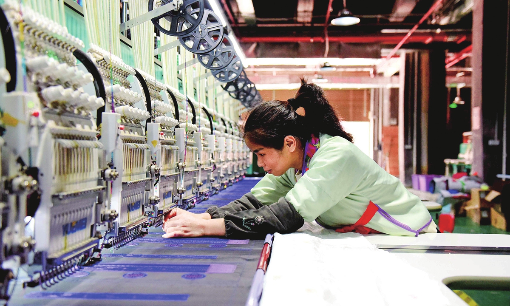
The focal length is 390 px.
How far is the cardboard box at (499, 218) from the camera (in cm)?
545.9
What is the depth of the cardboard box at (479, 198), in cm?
574.6
